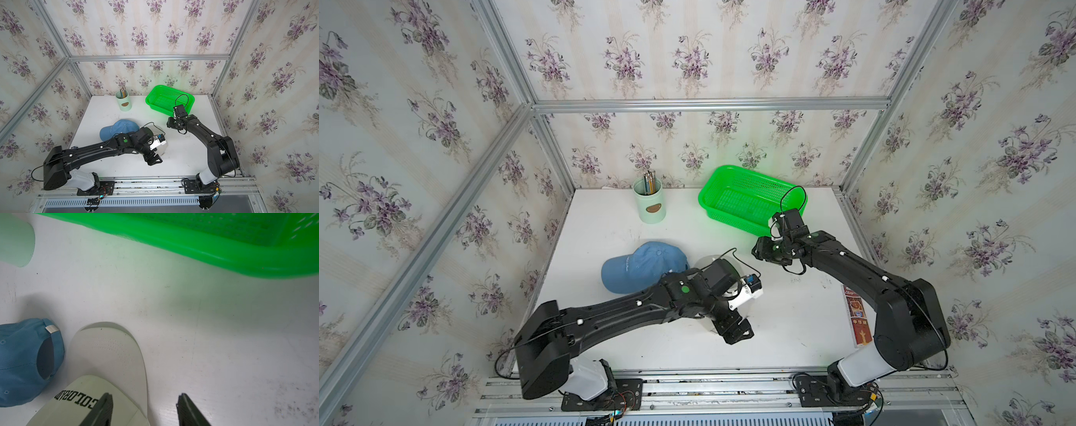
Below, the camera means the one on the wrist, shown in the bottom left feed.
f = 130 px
Q1. what is distance of the brim @ column 112, row 355 to the camera
Give it in centimetres.
A1. 22.9

Q2. Left/right offset of the brim @ column 112, row 355 with respect to the end effector in centimetres? Use signs: + is right.
A2. -5.4

